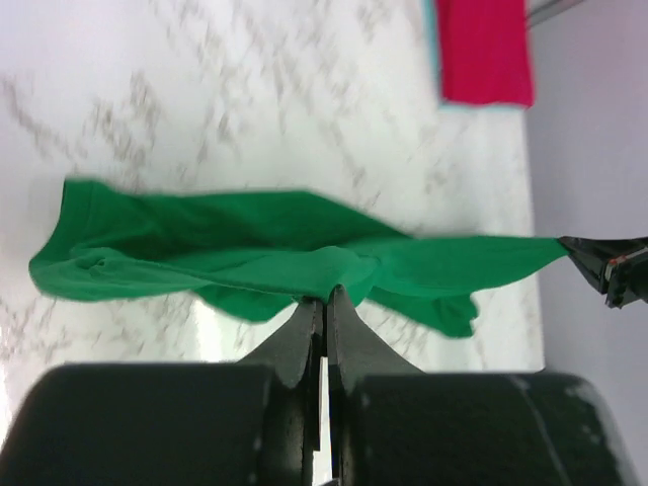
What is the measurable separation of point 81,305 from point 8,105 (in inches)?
7.01

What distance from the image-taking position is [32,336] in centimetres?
33.2

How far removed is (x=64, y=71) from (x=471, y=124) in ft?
1.87

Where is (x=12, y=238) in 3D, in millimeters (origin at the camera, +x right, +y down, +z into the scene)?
(-264, -5, 326)

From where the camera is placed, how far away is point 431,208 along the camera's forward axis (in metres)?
0.60

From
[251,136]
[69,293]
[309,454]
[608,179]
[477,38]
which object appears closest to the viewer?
[309,454]

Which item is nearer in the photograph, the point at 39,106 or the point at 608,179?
the point at 39,106

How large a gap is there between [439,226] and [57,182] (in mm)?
490

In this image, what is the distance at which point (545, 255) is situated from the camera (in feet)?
1.70

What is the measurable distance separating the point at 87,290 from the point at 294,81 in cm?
32.1

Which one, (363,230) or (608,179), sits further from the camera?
(608,179)

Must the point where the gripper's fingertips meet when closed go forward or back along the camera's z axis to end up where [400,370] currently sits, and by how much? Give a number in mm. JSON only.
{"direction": "back", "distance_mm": 75}

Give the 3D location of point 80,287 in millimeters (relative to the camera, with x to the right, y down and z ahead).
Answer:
(-209, 35, 328)

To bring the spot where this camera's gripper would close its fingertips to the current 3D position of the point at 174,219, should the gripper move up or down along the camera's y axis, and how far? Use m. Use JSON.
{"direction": "up", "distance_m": 0.043}

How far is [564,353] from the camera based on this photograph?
79.4 cm

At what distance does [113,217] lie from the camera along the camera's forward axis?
0.35 meters

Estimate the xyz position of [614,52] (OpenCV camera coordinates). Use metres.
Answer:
(0.490, -0.332, 0.676)

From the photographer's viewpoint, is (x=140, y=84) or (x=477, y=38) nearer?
(x=140, y=84)

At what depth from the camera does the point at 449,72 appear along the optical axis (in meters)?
0.59

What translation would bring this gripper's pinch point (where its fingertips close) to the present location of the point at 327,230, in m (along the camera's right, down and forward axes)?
(-0.001, -0.036, 0.337)

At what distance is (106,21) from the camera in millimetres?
370

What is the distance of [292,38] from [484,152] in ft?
1.25

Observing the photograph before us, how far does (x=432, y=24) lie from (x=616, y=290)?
45.7 centimetres

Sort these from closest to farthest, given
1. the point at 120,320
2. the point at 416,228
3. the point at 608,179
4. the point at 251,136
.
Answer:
the point at 120,320
the point at 251,136
the point at 416,228
the point at 608,179

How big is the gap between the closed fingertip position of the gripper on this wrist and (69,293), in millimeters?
292

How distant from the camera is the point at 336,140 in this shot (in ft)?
1.67

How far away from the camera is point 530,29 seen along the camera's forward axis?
0.79 meters
